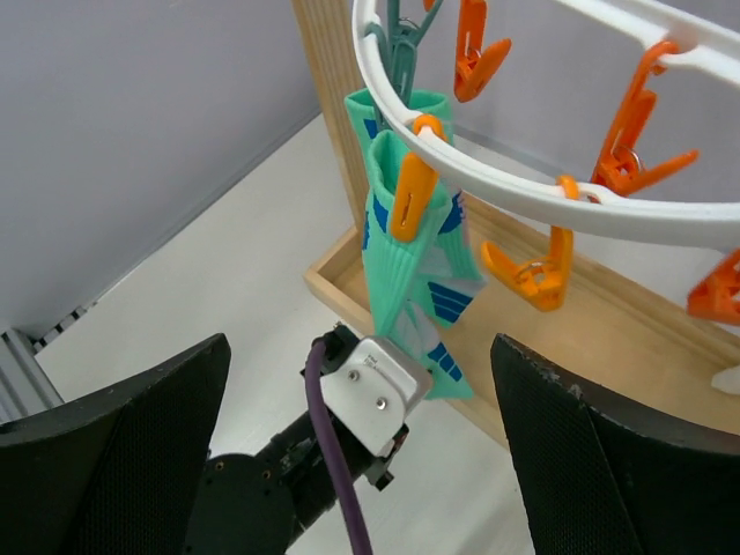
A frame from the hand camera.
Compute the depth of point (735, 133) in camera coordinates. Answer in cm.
The depth is 49.7 centimetres.
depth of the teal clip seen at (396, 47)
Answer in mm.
It's about 237 millimetres away.
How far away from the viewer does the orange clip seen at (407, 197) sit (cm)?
Roughly 20.4 centimetres.
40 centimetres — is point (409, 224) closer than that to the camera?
Yes
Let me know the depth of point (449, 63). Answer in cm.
That's 70.6 centimetres.
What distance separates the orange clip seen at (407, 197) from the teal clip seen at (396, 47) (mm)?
Close to 91 millimetres.
